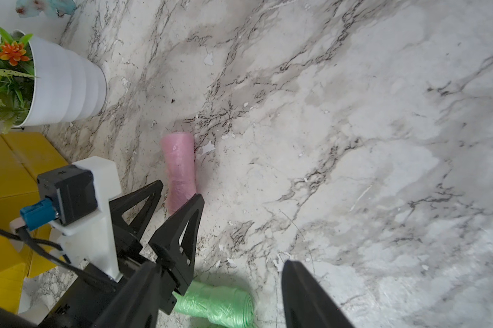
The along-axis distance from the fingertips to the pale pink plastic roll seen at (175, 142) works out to 208mm.
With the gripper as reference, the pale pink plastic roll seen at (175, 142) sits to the left.
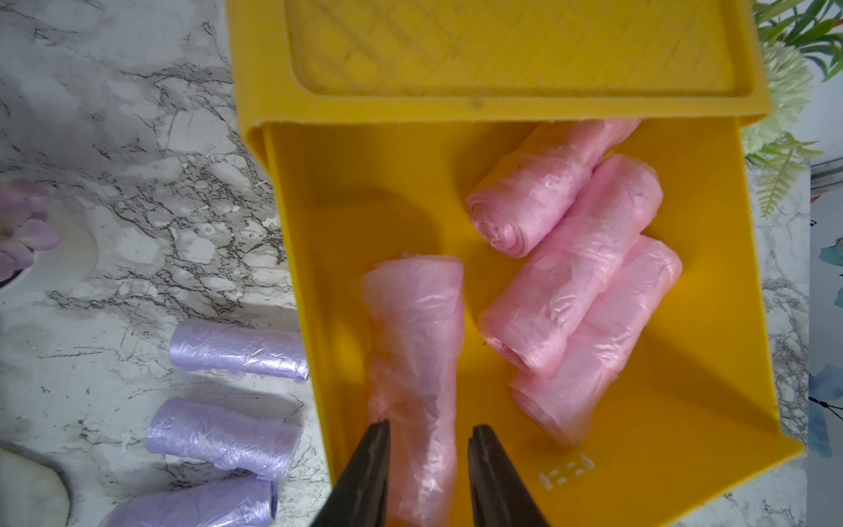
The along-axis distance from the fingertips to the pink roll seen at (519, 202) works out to 61mm.
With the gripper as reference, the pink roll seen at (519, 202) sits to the right.
